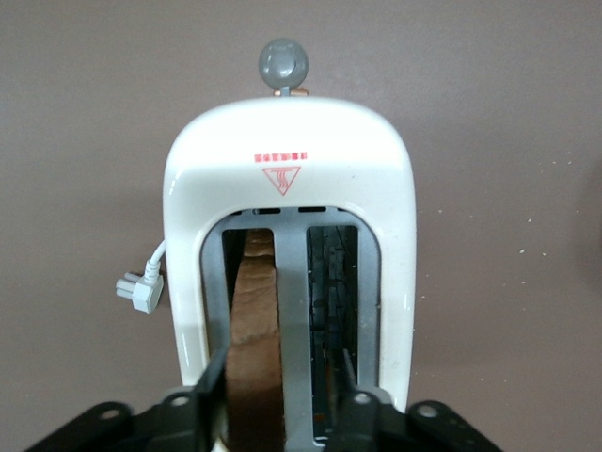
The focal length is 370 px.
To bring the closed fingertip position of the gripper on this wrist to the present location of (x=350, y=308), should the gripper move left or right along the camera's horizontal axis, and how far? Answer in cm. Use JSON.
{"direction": "right", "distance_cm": 3.5}

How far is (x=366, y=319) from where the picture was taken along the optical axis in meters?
0.189

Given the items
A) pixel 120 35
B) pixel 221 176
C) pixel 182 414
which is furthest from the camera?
pixel 120 35

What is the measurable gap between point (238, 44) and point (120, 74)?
0.103m

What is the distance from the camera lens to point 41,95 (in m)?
0.310

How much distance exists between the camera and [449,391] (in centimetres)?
38.5

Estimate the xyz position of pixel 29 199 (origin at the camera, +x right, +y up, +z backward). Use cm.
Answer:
(-25.2, 2.8, -33.2)

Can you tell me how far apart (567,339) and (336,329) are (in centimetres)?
31.2

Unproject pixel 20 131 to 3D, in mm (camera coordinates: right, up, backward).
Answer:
(-249, 87, -317)

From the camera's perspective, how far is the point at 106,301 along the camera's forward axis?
0.357 meters

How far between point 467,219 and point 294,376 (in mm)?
231

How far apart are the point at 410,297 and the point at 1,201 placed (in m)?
0.368

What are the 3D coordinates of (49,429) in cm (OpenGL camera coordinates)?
(-27.6, -21.7, -39.3)

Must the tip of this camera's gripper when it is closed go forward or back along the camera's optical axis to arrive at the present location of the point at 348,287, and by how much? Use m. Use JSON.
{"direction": "forward", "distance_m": 0.028}

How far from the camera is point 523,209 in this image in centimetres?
33.9

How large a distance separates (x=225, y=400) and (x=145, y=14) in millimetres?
305

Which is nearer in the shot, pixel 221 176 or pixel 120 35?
pixel 221 176

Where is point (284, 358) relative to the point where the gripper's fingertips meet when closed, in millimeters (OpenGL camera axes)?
(0, -7, -33)

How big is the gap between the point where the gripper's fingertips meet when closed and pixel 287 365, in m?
0.036

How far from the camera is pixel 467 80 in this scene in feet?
1.021

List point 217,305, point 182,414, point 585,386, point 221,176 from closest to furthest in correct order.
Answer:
point 182,414 < point 221,176 < point 217,305 < point 585,386

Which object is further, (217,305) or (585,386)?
(585,386)

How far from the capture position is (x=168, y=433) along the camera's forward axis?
9.5 centimetres

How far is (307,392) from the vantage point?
0.203 metres

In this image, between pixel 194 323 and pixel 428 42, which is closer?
pixel 194 323

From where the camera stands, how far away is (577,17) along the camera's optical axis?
30.0 centimetres

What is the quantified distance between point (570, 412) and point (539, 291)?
0.498ft
